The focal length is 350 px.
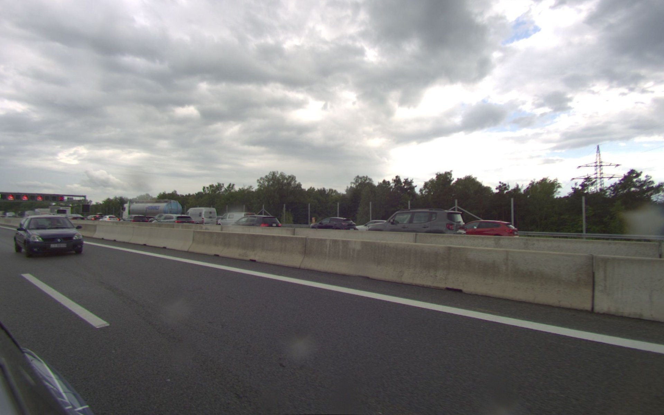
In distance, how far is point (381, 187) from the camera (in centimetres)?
7587

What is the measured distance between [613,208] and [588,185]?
750cm

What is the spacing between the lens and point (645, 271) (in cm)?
471

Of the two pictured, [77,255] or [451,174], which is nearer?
[77,255]

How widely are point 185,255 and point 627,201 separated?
208 ft

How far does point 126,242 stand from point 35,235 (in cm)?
361

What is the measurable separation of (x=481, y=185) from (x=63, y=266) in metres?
76.9

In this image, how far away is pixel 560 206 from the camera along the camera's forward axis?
5965 cm

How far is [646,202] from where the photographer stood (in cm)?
5001

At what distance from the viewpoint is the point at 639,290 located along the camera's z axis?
473 cm

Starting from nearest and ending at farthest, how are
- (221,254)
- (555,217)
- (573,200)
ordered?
(221,254)
(573,200)
(555,217)

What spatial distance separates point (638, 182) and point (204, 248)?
207 feet

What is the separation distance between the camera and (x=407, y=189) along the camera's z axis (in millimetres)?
77044

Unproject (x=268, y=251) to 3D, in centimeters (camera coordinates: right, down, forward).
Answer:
(-169, 126, 990)

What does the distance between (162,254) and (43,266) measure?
11.0 feet

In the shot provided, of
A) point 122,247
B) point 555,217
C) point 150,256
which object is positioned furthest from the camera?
point 555,217

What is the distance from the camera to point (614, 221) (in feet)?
159

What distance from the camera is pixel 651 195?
5172 cm

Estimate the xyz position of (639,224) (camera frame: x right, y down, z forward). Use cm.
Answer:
(4660, 269, 5148)

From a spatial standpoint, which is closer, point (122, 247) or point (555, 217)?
point (122, 247)

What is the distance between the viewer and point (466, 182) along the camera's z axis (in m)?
74.6

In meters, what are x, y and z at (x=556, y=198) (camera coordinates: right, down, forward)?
(38.37, -1.28, 57.70)

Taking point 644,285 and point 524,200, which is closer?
point 644,285
